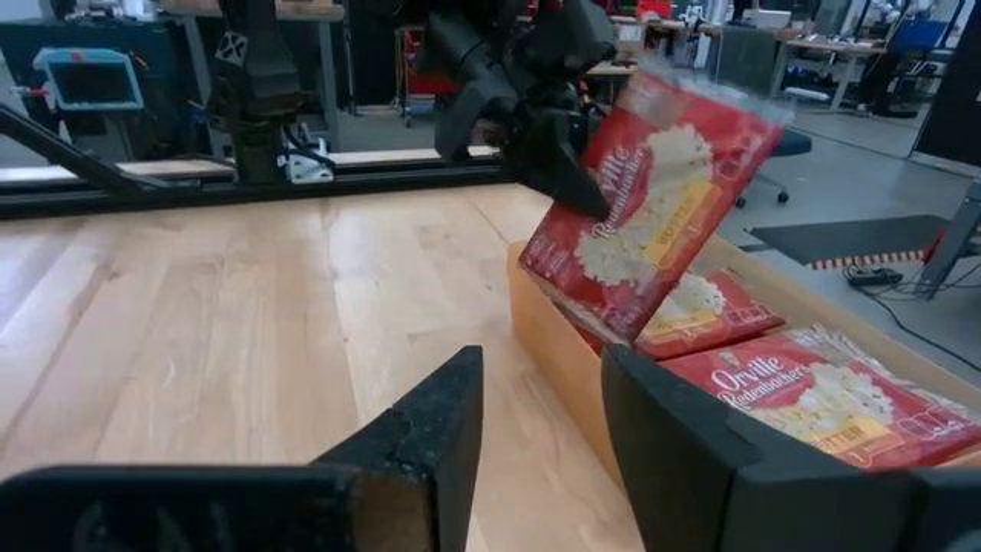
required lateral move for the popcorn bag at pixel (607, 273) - Right.
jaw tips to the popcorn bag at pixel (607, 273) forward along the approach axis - 0.20 meters.
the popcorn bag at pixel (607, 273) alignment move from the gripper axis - Right 0.06 meters, down 0.05 meters.
